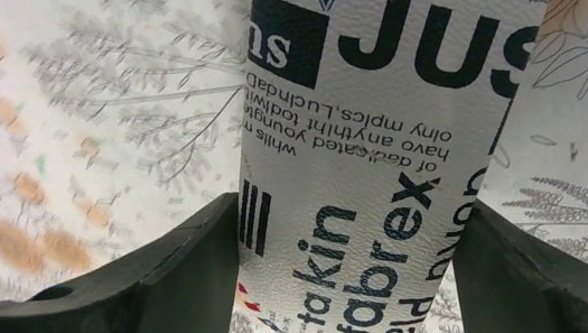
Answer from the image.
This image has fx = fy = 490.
Between the spot at (290,107) and the spot at (474,82), what's the distance? Report lengths in inches.
Answer: The straight-line distance between the spot at (290,107) and the spot at (474,82) is 1.5 inches.
Does the spot at (474,82) fall at a range of less than 5.4 inches from the camera? Return a boolean.
Answer: True
How far away from the viewer does the spot at (290,107) sit? Report lengths in inches.
Answer: In camera coordinates, the spot at (290,107) has a depth of 4.1 inches.
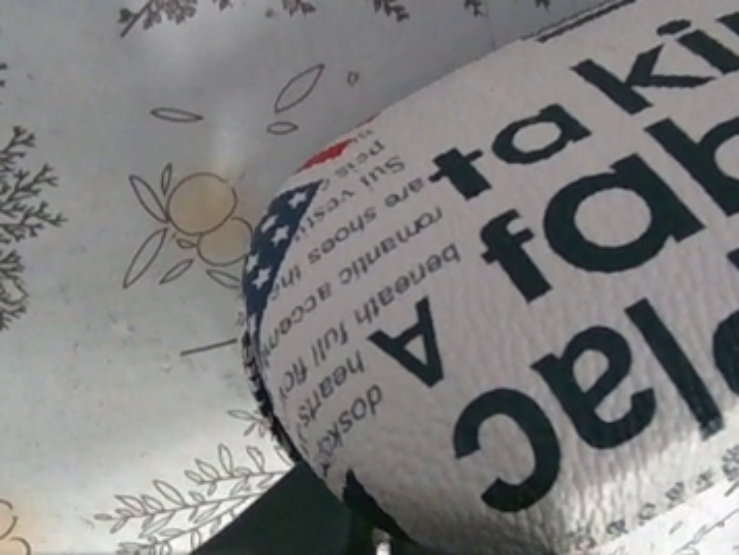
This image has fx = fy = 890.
Between the spot at (150,290) and the spot at (680,106), what's the distance? Report lengths in inches.
Answer: The straight-line distance between the spot at (150,290) and the spot at (680,106) is 3.1 inches.
Does the spot at (276,162) fall at a range of less than 2.1 inches from the camera? Return a boolean.
Answer: False
How far away from the viewer does the spot at (657,137) sit? Report lengths in inches.
Answer: In camera coordinates, the spot at (657,137) has a depth of 3.7 inches.
